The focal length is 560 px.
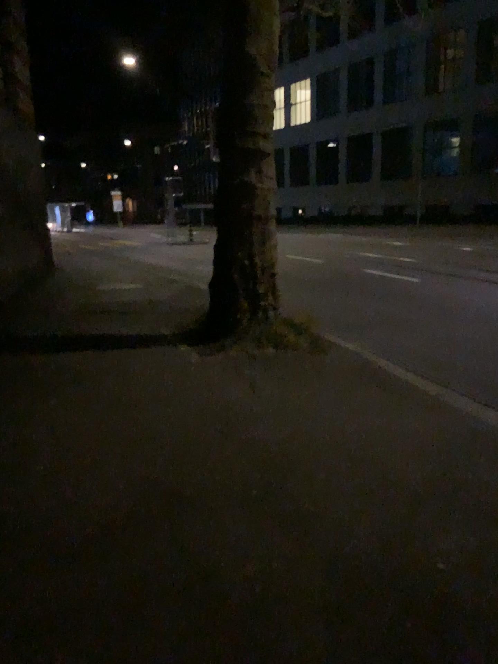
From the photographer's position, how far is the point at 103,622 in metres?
2.07

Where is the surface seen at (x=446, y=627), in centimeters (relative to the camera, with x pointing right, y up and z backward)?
(74, -113, -207)

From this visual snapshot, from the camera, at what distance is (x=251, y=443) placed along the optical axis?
373 cm

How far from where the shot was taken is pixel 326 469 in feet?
11.1

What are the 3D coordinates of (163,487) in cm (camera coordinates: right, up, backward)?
(-47, -91, -312)

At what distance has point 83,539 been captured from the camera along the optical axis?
260 cm

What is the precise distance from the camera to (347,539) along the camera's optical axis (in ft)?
8.65

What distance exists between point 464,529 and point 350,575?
0.73m

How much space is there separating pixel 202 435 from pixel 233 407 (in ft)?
1.99

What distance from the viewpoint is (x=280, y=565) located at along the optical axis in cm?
242

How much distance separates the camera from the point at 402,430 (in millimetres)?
4004

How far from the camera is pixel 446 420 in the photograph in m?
4.24

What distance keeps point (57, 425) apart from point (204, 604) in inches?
87.3

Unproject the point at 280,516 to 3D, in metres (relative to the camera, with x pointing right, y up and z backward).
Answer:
(0.16, -0.98, -2.84)

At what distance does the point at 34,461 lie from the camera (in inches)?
134

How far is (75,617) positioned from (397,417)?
2.84m

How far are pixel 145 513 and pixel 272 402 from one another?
187cm
